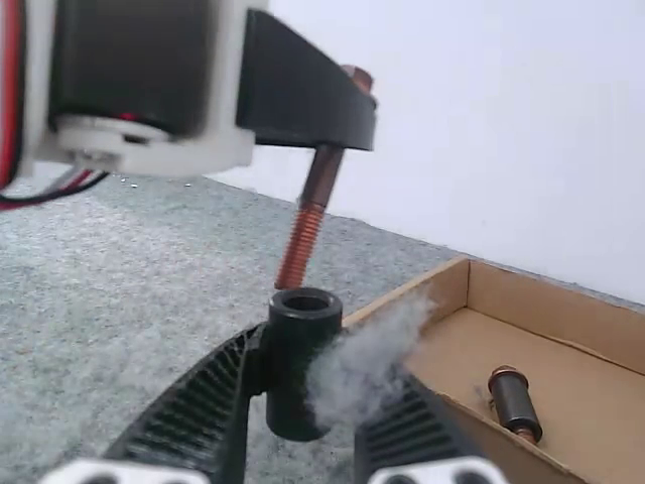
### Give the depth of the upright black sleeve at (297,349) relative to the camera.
111mm

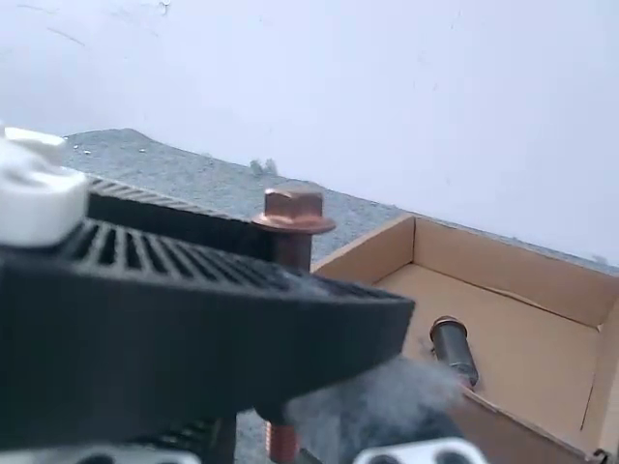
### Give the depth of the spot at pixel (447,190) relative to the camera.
427mm

